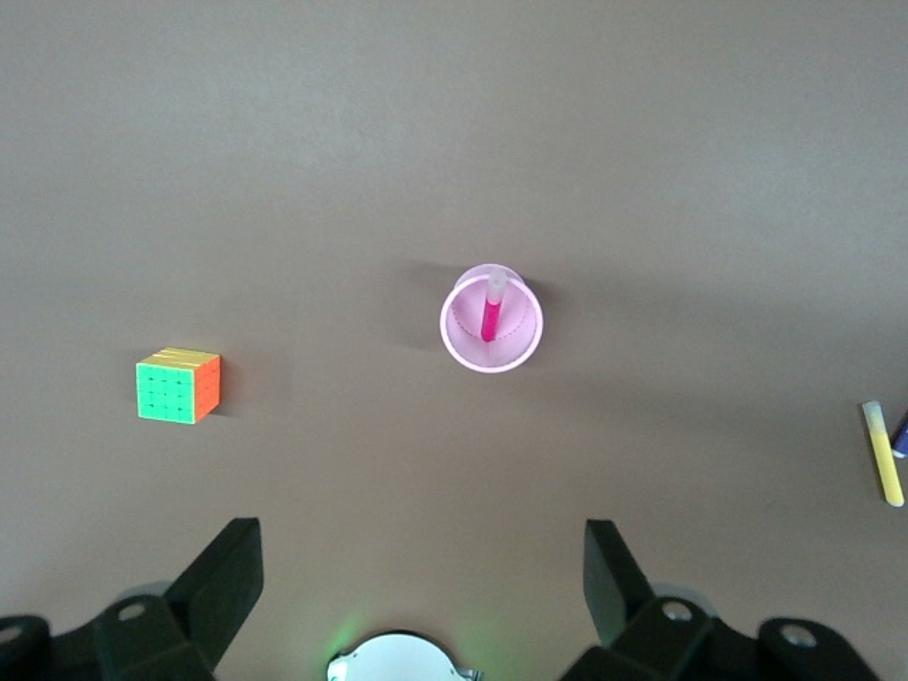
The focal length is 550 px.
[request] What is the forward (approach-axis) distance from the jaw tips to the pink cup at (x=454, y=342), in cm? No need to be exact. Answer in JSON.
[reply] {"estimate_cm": 36}
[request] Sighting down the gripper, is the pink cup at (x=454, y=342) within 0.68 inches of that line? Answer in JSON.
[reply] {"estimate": false}
